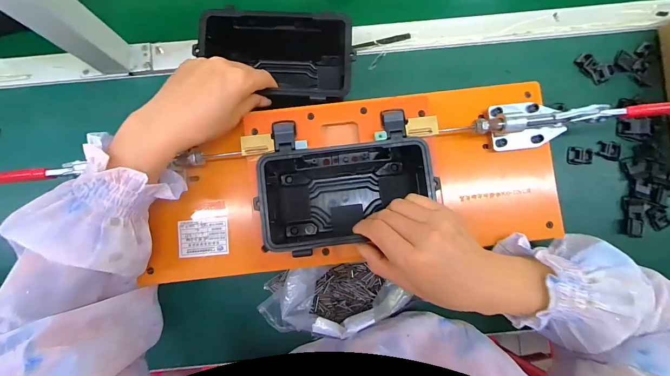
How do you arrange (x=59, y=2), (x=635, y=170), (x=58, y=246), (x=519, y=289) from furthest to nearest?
1. (x=635, y=170)
2. (x=59, y=2)
3. (x=519, y=289)
4. (x=58, y=246)

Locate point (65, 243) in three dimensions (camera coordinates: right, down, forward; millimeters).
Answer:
(-209, 43, 235)

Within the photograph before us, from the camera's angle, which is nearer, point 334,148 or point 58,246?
point 58,246

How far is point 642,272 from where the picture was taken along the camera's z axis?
0.277 meters

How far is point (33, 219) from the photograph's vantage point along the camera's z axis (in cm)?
24.2

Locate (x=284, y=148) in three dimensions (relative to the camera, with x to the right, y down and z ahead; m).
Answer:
(-0.052, -0.041, 0.309)

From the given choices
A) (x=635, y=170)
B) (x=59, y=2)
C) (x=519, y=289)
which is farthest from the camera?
(x=635, y=170)

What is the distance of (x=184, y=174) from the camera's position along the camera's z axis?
1.080ft

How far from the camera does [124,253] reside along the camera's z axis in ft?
0.851

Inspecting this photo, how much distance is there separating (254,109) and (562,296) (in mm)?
358

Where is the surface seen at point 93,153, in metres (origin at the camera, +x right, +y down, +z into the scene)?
(-0.204, -0.029, 0.256)

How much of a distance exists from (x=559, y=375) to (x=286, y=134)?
0.351 meters

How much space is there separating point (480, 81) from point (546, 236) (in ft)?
0.765

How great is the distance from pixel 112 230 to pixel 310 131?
0.200 m

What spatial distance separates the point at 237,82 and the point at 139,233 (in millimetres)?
171

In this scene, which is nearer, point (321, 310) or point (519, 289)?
point (519, 289)

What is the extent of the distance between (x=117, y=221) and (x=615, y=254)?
461mm

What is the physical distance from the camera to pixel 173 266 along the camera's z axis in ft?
1.129

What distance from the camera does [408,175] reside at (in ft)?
1.231

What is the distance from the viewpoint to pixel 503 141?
330 mm

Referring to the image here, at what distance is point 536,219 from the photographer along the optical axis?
337mm

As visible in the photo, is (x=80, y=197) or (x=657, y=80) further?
(x=657, y=80)

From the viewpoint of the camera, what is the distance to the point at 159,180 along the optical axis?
298 mm
